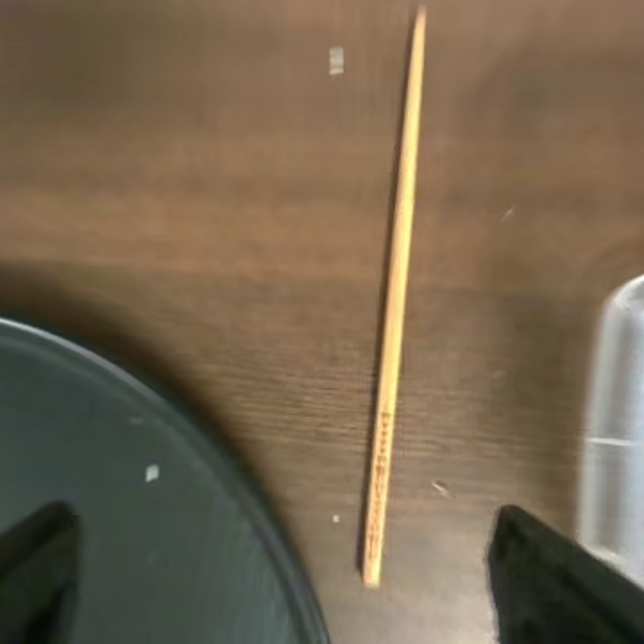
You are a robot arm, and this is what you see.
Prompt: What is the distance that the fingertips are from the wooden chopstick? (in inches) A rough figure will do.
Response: 8 in

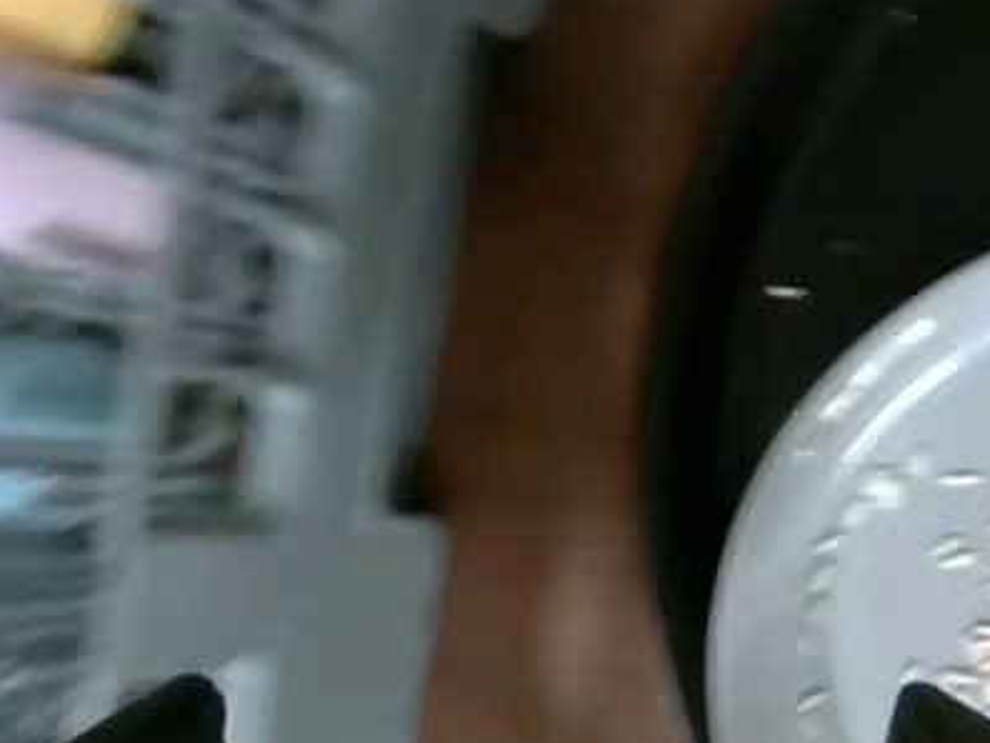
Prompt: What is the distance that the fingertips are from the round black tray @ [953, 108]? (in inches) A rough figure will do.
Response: 7 in

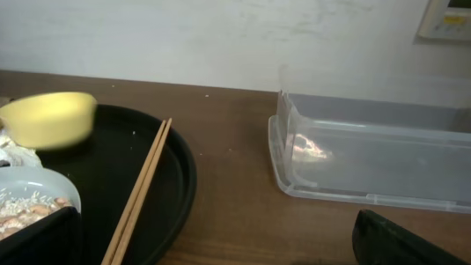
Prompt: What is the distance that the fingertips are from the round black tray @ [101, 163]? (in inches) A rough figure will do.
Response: 13 in

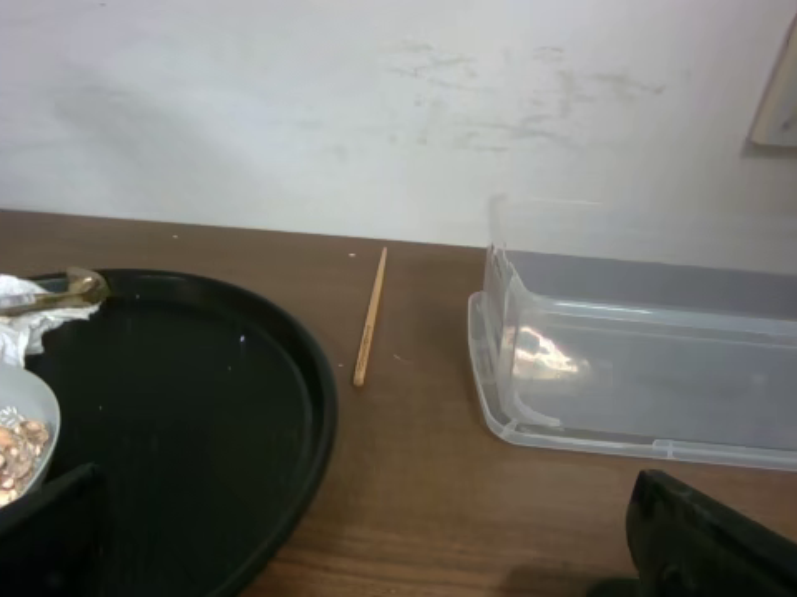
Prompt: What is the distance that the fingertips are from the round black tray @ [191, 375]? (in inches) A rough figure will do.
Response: 13 in

